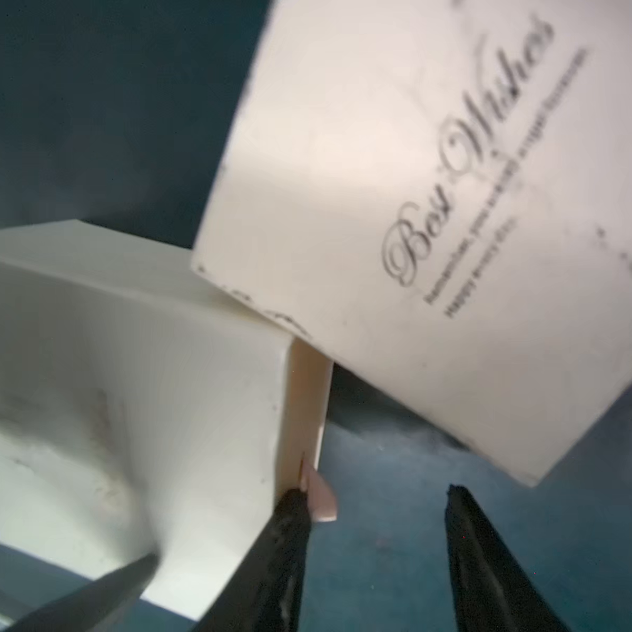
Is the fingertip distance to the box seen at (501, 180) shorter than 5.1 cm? no
